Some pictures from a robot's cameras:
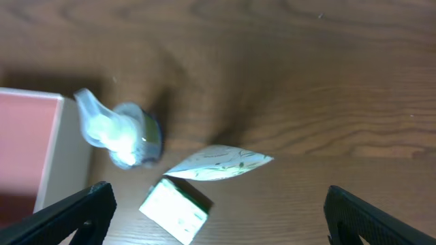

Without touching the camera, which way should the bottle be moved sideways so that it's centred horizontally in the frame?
right
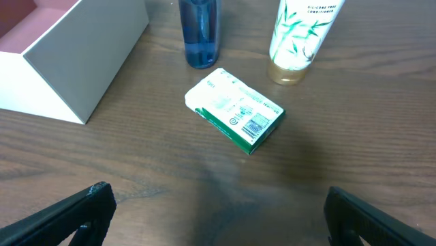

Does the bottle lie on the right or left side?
right
